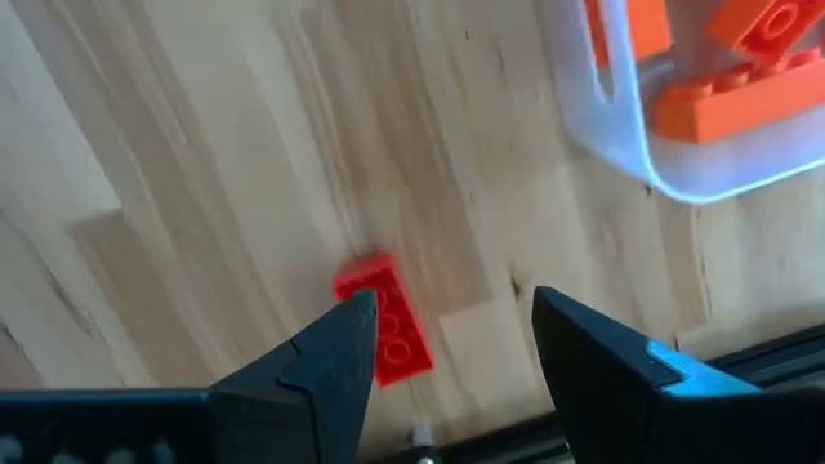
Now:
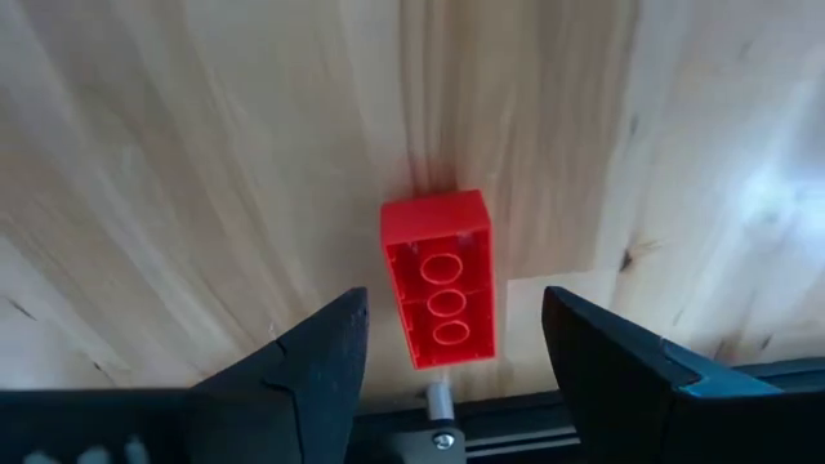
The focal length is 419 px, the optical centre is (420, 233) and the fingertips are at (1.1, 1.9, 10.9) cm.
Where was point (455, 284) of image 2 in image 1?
[387, 310]
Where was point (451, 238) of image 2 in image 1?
[376, 275]
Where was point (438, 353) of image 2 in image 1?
[392, 367]
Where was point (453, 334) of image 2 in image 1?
[397, 353]
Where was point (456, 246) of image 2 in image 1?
[381, 282]
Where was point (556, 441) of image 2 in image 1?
[537, 460]
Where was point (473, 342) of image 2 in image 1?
[414, 358]
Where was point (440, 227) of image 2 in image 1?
[369, 270]
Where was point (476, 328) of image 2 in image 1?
[412, 343]
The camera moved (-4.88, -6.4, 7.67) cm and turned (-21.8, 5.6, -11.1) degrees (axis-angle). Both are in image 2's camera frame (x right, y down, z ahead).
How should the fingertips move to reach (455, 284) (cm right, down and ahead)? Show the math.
Match in image 1: (387, 310)
Lens distortion: small
With the camera's turn undone = (387, 310) rotated by (21.8, -5.6, 11.1) degrees = (346, 137)
Disparity in y = 137 - 284 = -147 px
Pixels from centre = 137 - 233 = -96 px
Depth = (focal length * move down - pixels from centre * move ahead) / disparity = (419 * (-6.4) - (-96) * 7.67) / (-147) = (-2681.6 - (-736.32)) / (-147) = -1945.28 / (-147) = 13.2 cm
Right of the camera = (x - centre x) * depth / focal length = (455 - 420) * 13.2 / 419 = 1.1 cm
Down from the camera = (y - centre y) * depth / focal length = (284 - 233) * 13.2 / 419 = 1.6 cm
Offset = (right, down, depth) - fingertips = (1.1, 1.6, 13.2) - (1.1, 1.9, 10.9) = (0.0, -0.3, 2.3) cm
Between the fingers? no
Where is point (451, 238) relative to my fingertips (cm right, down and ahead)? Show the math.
Match in image 1: (376, 275)
Lens distortion: small
With the camera's turn undone = (376, 275) rotated by (21.8, -5.6, 11.1) degrees = (340, 98)
Disparity in y = 98 - 238 = -140 px
Pixels from centre = 98 - 233 = -135 px
Depth = (focal length * move down - pixels from centre * move ahead) / disparity = (419 * (-6.4) - (-135) * 7.67) / (-140) = (-2681.6 - (-1035.45)) / (-140) = -1646.15 / (-140) = 11.8 cm
Right of the camera = (x - centre x) * depth / focal length = (451 - 420) * 11.8 / 419 = 0.9 cm
Down from the camera = (y - centre y) * depth / focal length = (238 - 233) * 11.8 / 419 = 0.1 cm
Offset = (right, down, depth) - fingertips = (0.9, 0.1, 11.8) - (1.1, 1.9, 10.9) = (-0.2, -1.8, 0.9) cm
Between the fingers? maybe
